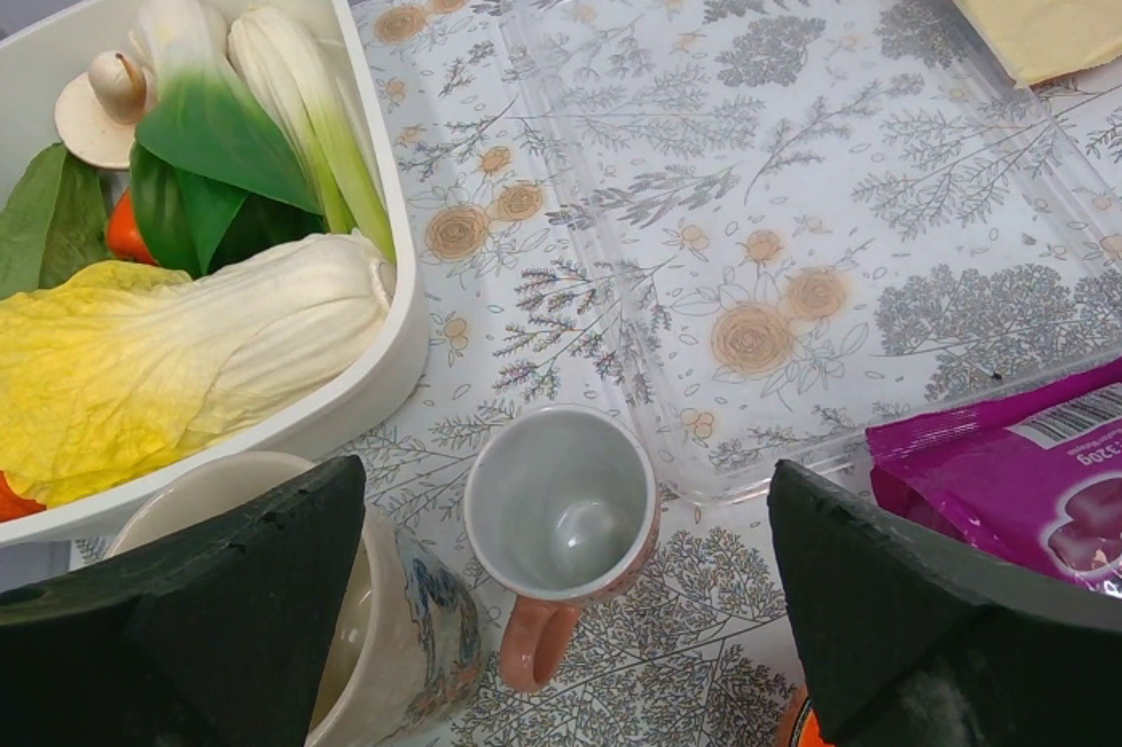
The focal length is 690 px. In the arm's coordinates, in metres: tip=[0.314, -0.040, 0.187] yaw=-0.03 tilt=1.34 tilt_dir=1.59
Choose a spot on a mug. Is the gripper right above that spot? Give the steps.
Mug: at (560, 492)
Going straight down, the gripper lands at: (615, 562)
Gap right in the picture ≈ -0.032 m
Gap up in the picture ≈ 0.048 m
Picture right, in the arm's axes = (cos(yaw), sin(yaw)) = (cos(-0.03), sin(-0.03)) = (1.000, -0.030)
Picture up, in the arm's axes = (-sin(yaw), cos(yaw)) = (0.030, 1.000)
Move = gap right * picture right + gap up * picture up = -0.032 * (1.000, -0.030) + 0.048 * (0.030, 1.000) = (-0.031, 0.049) m
New position = tip + move = (0.314, -0.040) + (-0.031, 0.049) = (0.283, 0.009) m
Distance to move = sqrt((-0.031)^2 + 0.049^2) = 0.058 m
Lined up (within 0.02 m)? 0.058 >= 0.02, so no
